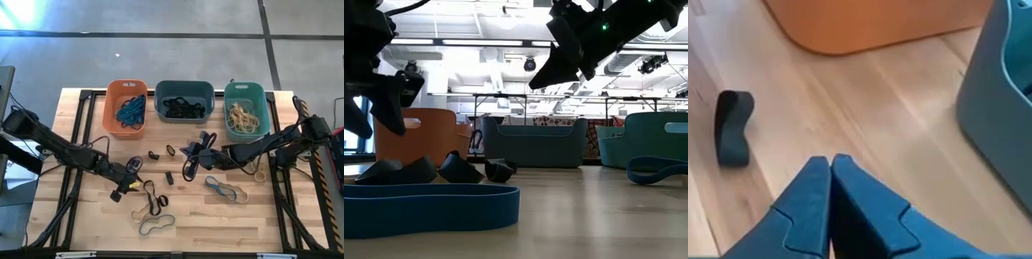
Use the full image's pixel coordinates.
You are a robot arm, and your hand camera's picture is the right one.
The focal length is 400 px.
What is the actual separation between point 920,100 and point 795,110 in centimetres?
10.9

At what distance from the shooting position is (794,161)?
280 mm

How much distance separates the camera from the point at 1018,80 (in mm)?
385

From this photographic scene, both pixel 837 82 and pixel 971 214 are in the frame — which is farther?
pixel 837 82

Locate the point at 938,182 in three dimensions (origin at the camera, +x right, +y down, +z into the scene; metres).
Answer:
(0.054, 0.037, 0.303)

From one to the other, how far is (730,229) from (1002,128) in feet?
0.627

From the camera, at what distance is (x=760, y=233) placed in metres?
0.064

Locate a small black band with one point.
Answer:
[733, 126]

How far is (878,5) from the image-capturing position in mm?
313

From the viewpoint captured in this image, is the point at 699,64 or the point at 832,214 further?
the point at 699,64

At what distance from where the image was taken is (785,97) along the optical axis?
1.031 ft

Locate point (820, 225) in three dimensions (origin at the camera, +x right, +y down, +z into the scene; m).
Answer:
(-0.007, 0.016, 0.068)

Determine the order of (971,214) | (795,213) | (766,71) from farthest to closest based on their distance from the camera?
(766,71), (971,214), (795,213)

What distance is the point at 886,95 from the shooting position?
13.59 inches

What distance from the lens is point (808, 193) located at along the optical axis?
0.080 m

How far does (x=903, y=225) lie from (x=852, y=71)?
29.1 centimetres

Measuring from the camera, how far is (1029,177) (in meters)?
0.287

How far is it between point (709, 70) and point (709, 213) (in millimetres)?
126
